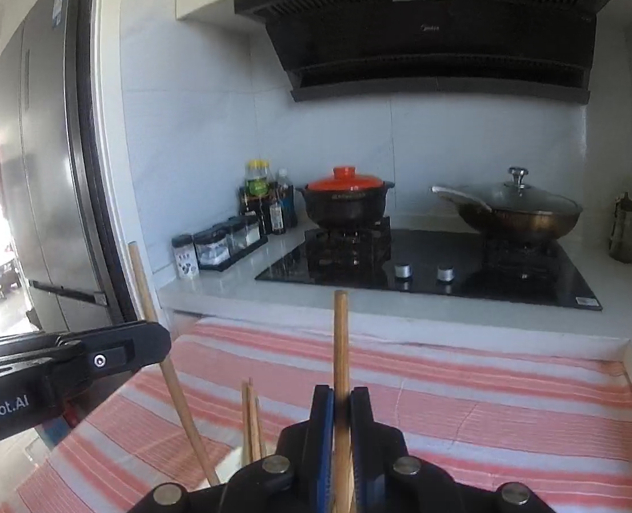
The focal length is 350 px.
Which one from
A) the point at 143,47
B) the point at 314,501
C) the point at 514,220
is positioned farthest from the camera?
the point at 143,47

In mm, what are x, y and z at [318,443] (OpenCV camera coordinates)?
(0, 50, 85)

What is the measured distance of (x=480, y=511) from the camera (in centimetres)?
5.8

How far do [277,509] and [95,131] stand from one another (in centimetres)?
83.1

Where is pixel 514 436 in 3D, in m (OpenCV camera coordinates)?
(0.252, 0.223, 0.351)

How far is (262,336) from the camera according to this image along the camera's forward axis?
0.657 m

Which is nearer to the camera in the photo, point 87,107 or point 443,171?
point 87,107

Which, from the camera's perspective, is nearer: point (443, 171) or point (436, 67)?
point (436, 67)

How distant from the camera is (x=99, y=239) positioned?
2.412ft

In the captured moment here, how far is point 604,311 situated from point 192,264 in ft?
3.032

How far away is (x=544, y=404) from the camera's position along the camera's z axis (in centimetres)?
39.1

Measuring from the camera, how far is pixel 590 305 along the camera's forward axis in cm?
51.6

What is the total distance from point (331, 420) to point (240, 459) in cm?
20.9

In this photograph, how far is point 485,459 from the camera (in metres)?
0.330

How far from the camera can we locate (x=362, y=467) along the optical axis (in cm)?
7.6

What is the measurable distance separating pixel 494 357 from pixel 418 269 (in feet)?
0.948

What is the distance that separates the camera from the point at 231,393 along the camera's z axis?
0.509m

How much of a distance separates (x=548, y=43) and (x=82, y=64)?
1.108 m

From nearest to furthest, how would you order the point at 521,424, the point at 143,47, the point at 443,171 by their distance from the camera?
the point at 521,424
the point at 143,47
the point at 443,171

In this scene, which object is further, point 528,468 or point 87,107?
point 87,107

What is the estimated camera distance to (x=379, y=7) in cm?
72.2

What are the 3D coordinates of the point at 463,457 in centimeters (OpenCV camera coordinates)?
(17.5, 23.6, 34.1)

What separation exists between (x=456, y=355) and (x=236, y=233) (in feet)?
2.187
